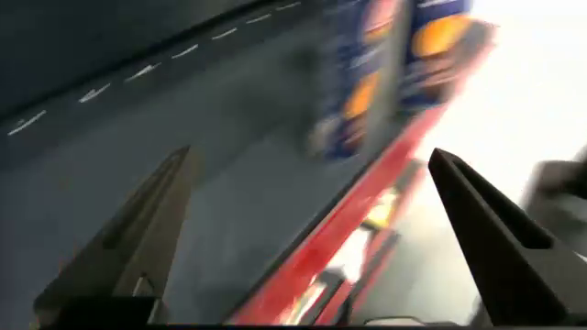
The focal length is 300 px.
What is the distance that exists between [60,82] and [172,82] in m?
0.134

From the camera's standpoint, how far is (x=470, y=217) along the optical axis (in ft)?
0.317

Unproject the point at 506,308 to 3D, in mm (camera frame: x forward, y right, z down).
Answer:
(80, 58, 38)

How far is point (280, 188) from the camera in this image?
0.315m

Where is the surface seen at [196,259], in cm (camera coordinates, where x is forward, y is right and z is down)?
(26.2, -8.4, 8.0)

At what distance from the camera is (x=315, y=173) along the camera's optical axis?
0.329 metres

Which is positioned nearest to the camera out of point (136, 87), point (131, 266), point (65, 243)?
point (131, 266)

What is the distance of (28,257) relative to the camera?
0.263 meters

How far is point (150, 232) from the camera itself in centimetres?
8.2

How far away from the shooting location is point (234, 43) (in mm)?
500

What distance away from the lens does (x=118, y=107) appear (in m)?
0.390

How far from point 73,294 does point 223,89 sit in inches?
15.61

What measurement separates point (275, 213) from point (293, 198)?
25 mm

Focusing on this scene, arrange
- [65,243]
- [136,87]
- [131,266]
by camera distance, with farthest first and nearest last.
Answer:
[136,87] → [65,243] → [131,266]

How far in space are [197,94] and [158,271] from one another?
0.372 m

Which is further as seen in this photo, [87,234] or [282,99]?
[282,99]

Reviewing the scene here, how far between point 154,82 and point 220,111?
10.5cm

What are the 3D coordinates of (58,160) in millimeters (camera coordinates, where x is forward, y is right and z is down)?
(338, -268, -9)

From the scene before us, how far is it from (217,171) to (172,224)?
0.237 metres

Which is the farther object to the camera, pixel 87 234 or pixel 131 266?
pixel 87 234

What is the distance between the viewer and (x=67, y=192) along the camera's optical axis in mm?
309

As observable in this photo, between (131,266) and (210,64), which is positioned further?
(210,64)

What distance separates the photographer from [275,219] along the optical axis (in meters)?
0.290
